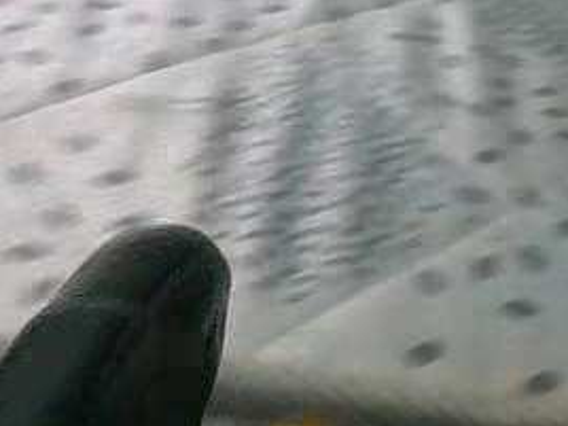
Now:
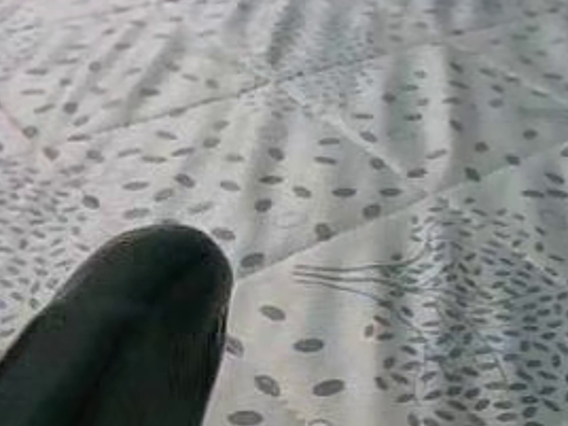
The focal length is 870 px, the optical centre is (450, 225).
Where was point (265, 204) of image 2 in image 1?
[93, 29]
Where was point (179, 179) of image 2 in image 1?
out of view
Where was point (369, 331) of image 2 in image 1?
[190, 166]
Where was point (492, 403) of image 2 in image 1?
[319, 247]
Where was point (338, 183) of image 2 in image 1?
[181, 12]
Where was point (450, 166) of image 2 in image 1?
[314, 4]
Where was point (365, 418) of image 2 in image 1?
hidden
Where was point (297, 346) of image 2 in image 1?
[107, 177]
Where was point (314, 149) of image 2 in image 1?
out of view
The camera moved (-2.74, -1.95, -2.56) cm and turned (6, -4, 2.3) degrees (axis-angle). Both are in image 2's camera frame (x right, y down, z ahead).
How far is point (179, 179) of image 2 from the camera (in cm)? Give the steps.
Same point in image 1: out of view, so can't triangulate
Estimated depth ≈ 29.8 cm
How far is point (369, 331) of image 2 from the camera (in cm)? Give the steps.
Same point in image 1: (190, 166)
Lens distortion: small
Without the rotation = (190, 166) rotated by (-6, 4, -2.3) degrees = (255, 267)
Disparity in x = 255 - 369 = -114 px
Pixels from centre = 255 - 450 = -195 px
Depth = (focal length × move right - pixels from centre × move ahead) / disparity = (870 × (-2.74) - (-195) × (-2.56)) / (-114) = (-2383.8 - 499.2) / (-114) = -2883 / (-114) = 25.3 cm
